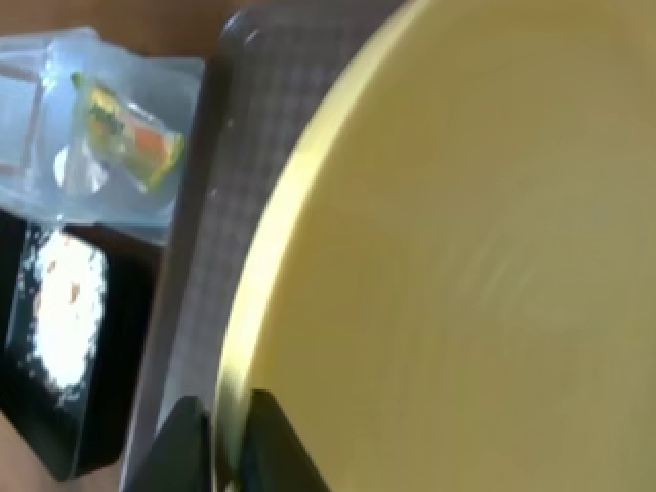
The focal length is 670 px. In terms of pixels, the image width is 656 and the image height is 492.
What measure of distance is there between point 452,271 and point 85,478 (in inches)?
20.28

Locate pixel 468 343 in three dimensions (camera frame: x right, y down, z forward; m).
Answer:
(0.026, 0.019, 0.138)

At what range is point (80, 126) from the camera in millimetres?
534

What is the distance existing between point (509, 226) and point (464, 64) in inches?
1.38

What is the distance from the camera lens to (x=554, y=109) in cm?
13.6

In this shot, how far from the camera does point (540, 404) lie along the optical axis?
0.152m

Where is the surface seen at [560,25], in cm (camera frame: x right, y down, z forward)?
(4.2, -4.1, 13.0)

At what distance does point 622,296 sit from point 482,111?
61 millimetres

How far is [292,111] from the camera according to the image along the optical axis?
40.9 cm

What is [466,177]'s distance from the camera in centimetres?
12.8

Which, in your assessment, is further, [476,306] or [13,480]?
[13,480]

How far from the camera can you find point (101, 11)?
604mm

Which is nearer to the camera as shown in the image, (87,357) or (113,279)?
(113,279)

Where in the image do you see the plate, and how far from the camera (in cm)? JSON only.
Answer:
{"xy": [546, 210], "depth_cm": 14.2}

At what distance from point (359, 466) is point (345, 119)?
0.066 m

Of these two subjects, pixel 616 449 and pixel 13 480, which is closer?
pixel 616 449

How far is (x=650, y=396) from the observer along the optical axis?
0.170m

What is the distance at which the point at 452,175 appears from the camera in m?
0.126
